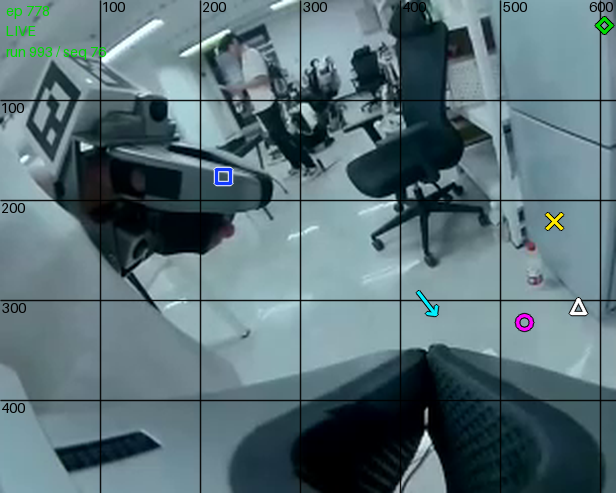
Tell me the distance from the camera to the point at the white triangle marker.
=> 89.3 centimeters
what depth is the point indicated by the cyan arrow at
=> 129.8 centimeters
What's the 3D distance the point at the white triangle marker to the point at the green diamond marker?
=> 105.4 centimeters
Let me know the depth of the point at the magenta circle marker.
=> 100.6 centimeters
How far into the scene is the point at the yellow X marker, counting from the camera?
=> 87.9 centimeters
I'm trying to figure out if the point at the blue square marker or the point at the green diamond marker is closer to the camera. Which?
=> the point at the blue square marker
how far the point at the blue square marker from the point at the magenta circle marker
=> 124.7 centimeters
